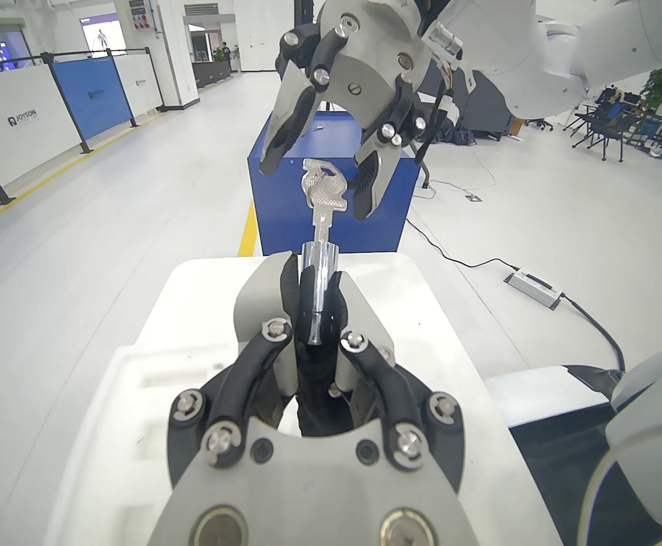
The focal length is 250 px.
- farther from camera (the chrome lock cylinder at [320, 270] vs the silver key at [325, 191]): The silver key.
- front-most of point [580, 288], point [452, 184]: Point [580, 288].
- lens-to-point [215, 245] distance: 1.68 metres.
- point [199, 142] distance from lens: 3.40 metres.
